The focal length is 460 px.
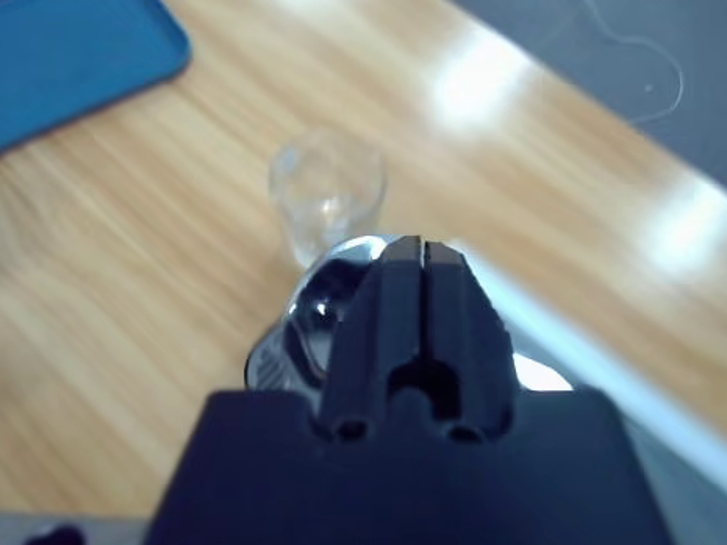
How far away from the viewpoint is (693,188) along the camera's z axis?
0.408 metres

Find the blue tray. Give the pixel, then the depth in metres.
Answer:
(28,58), 0.419 metres

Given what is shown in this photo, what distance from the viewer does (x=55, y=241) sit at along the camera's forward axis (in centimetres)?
35.8

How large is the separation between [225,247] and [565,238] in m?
0.276

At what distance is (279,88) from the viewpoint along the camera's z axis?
42.4 centimetres

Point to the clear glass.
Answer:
(327, 197)

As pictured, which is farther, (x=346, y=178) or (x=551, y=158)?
(x=551, y=158)

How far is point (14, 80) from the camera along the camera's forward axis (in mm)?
409

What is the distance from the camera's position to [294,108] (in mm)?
417

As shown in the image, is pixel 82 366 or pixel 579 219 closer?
pixel 82 366

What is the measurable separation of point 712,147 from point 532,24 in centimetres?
71.1

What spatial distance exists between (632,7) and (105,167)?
1913 millimetres

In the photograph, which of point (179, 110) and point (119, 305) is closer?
point (119, 305)

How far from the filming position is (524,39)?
1508 millimetres

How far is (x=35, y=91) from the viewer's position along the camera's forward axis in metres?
0.406

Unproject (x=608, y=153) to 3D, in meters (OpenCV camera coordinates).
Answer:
(0.231, -0.112, 0.419)

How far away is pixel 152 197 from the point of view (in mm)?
376

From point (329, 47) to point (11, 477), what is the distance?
1.353ft

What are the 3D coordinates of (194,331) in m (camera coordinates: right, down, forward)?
(-0.118, 0.042, 0.338)
